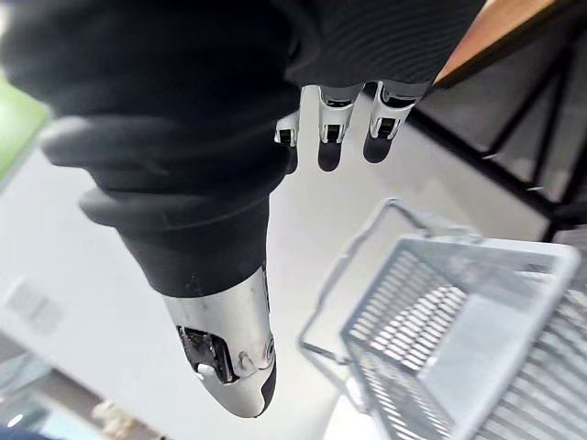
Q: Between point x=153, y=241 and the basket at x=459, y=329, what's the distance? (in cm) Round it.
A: I get 61 cm.
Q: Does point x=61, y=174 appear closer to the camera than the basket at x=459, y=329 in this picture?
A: nope
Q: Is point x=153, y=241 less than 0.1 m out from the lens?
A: yep
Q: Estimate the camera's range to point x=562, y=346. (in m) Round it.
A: Point x=562, y=346 sits about 0.25 m away.
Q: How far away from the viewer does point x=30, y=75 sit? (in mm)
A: I'd estimate 55 mm.
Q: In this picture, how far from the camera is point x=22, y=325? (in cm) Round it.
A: It's roughly 75 cm from the lens.
